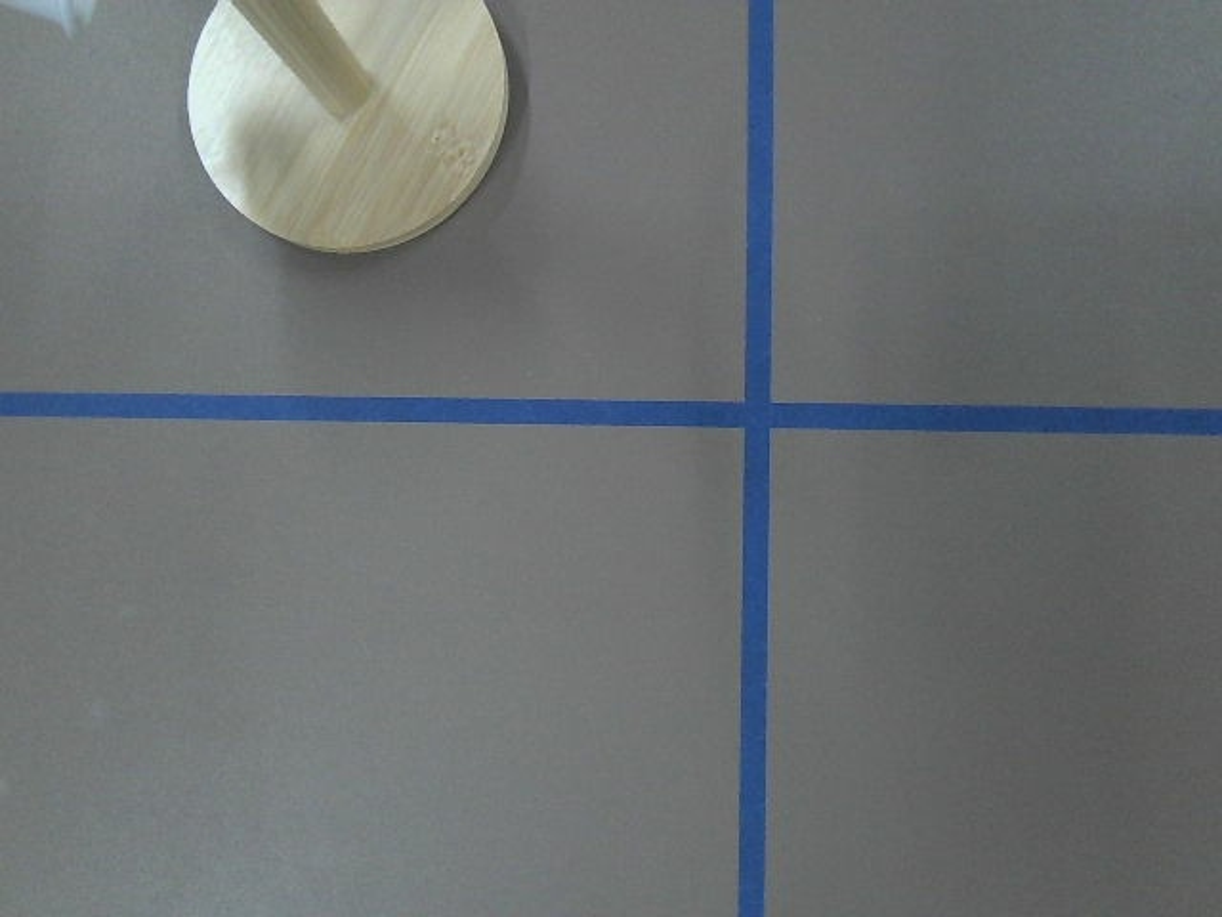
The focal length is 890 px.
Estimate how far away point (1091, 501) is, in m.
0.34
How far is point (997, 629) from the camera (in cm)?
34.1
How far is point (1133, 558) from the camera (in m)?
0.34
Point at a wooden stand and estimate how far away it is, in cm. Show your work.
Location: (350, 115)
Edges: (191, 126), (503, 126)
Size in the image = 503 - 191 = 312 px
Real size ~ 12.6 cm
Distance from the camera = focal length * real size / size in the image = 890 * 12.6 / 312 = 35.9 cm
